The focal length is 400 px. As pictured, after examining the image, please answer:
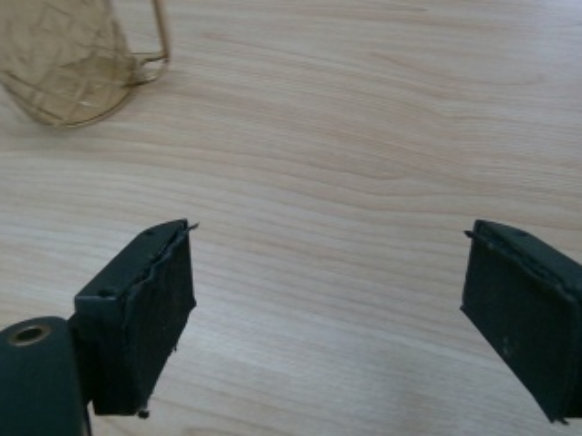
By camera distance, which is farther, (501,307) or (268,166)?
(268,166)

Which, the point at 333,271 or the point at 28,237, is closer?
the point at 333,271

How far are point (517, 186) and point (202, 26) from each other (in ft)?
0.75

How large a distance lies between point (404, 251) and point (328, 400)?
2.66 inches

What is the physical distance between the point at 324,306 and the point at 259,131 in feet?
0.34

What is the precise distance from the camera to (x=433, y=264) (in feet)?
0.53

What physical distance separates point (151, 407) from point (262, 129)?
14.2 centimetres

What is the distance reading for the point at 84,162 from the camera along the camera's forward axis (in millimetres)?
212

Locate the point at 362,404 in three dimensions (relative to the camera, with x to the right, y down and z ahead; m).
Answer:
(0.025, 0.064, 0.136)

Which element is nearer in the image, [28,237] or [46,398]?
[46,398]

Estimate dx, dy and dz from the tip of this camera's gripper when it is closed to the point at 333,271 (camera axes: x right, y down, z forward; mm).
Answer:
(8, 16, 52)

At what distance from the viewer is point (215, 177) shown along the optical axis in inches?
7.83

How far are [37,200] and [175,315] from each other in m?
0.16

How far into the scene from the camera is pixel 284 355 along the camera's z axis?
0.15 meters

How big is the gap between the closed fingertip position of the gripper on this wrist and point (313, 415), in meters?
0.07

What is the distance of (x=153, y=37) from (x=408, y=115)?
0.610 feet

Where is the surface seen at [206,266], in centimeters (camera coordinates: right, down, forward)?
(-3.6, 2.1, 17.1)

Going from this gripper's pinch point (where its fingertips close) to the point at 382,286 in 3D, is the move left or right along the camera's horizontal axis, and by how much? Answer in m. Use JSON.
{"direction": "right", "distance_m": 0.027}

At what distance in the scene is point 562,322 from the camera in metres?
0.07

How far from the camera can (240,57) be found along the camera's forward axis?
254mm

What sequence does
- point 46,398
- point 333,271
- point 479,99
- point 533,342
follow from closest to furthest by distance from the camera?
point 46,398 → point 533,342 → point 333,271 → point 479,99

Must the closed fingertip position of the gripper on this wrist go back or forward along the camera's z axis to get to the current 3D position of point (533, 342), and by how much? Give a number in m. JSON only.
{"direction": "back", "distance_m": 0.039}

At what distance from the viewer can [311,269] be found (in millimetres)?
166

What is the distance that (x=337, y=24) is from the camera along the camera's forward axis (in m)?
0.27

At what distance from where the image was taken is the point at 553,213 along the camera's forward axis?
17.1 centimetres

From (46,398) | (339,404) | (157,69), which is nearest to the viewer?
(46,398)

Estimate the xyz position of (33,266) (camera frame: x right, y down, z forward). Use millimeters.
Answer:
(-116, 22, 178)
